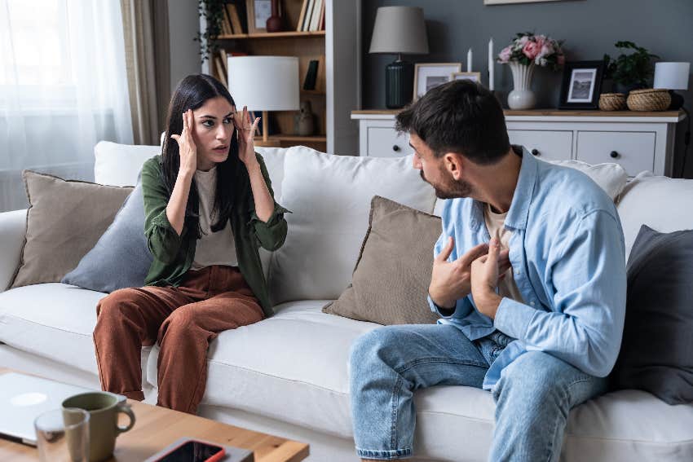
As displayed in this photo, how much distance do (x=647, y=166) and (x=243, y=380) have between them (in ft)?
7.76

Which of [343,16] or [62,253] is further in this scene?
[343,16]

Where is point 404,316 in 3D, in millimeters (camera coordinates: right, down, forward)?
(156, 229, 1887)

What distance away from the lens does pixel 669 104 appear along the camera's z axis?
130 inches

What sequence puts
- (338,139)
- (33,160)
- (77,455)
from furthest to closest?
(338,139) > (33,160) > (77,455)

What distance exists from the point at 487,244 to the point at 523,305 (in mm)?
183

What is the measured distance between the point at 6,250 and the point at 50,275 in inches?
6.5

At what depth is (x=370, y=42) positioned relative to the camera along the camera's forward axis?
14.3ft

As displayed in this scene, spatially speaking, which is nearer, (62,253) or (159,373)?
(159,373)

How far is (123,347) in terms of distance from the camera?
5.84ft

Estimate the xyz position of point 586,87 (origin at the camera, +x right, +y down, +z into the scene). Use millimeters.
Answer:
(1253, -749, 3682)

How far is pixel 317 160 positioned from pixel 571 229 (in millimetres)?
1168

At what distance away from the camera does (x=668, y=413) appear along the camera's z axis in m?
1.35

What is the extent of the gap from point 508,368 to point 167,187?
1.21m

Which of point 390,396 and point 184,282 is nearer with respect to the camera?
point 390,396

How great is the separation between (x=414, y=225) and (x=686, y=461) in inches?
37.1

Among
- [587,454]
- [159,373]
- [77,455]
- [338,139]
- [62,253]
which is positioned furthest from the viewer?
[338,139]

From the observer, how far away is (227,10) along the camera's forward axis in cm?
437

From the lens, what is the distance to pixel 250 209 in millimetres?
2105

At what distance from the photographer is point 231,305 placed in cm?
194

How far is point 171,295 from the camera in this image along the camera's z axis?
6.51 ft

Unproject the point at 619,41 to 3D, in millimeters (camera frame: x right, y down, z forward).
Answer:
(1430, -992, 3699)

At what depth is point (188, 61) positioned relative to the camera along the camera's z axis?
4.44 m
